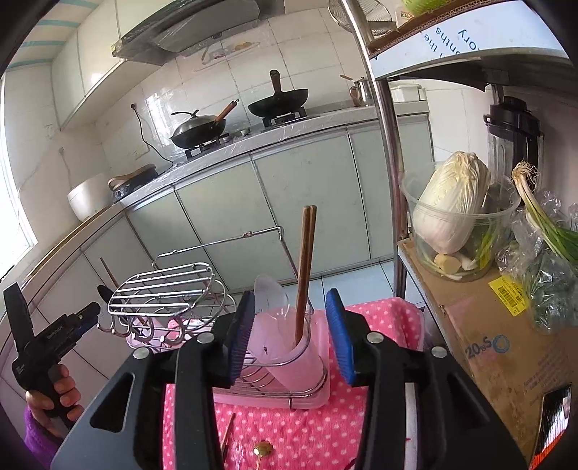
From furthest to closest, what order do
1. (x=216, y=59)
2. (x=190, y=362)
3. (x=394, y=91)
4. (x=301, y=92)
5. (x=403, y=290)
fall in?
1. (x=216, y=59)
2. (x=301, y=92)
3. (x=394, y=91)
4. (x=403, y=290)
5. (x=190, y=362)

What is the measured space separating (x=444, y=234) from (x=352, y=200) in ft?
2.166

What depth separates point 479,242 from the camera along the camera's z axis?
0.914 feet

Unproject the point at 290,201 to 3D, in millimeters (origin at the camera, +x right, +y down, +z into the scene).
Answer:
(5, -156, 937)

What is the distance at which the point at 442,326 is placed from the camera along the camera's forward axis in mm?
269

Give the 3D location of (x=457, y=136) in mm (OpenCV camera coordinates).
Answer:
(606, -368, 571)

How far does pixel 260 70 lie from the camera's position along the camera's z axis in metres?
1.082

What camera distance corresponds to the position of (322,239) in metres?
1.036

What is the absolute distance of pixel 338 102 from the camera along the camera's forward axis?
3.848ft

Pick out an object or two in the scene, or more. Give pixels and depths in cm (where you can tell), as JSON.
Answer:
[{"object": "clear fork", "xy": [236, 452]}, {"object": "gold spoon", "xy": [263, 450]}, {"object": "cabbage", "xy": [451, 206], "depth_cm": 27.9}, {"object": "cardboard box", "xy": [487, 343]}, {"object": "pink dotted cloth", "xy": [325, 434]}, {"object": "steel shelf post", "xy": [386, 144], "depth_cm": 37.6}]

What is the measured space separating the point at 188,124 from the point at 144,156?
676 millimetres

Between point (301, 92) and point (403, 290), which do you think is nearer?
point (403, 290)

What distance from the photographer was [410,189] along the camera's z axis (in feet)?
1.190

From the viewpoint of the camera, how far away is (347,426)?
0.210m

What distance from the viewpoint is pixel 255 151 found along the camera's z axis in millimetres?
830

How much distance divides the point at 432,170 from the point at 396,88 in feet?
2.002

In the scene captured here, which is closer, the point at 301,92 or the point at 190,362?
the point at 190,362

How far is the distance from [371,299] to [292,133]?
0.799 m
